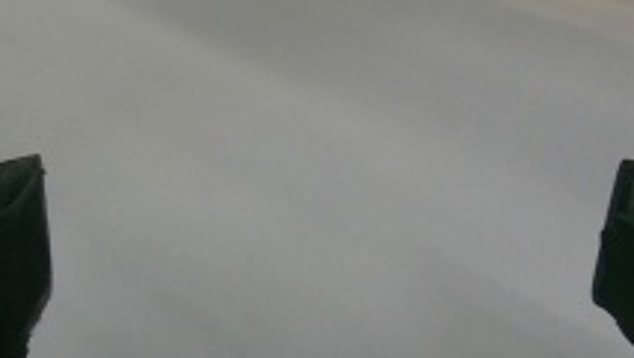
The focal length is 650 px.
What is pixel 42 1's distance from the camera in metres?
0.28

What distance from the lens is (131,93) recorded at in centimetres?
23.2

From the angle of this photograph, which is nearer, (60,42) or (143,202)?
(143,202)

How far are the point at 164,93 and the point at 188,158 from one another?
0.04m

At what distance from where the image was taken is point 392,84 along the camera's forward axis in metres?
0.23

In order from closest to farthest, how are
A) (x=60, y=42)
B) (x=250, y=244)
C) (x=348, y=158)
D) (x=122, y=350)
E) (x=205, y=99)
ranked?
(x=122, y=350) → (x=250, y=244) → (x=348, y=158) → (x=205, y=99) → (x=60, y=42)

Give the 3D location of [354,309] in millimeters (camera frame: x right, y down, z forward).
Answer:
(9, 34, 171)

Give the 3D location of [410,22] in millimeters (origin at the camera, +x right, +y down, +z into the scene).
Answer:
(37, -63, 260)

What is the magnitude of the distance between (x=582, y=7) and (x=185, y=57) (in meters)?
0.16

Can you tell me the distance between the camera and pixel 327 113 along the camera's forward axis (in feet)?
0.73

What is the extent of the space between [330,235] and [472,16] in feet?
0.41

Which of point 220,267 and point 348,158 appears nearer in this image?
point 220,267

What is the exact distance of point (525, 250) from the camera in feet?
0.61

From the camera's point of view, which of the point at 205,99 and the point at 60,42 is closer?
the point at 205,99

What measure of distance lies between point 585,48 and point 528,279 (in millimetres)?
111

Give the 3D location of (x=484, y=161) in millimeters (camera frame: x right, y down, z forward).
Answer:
(52, -6, 208)

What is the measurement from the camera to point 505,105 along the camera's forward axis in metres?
0.23

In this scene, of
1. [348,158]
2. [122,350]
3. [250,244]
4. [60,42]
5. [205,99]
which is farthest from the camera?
[60,42]

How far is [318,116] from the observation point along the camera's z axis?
0.22 m

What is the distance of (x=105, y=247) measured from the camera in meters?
0.18

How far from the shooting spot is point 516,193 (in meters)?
0.20

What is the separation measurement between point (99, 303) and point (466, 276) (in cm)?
10.0

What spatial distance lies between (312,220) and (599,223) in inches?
3.20
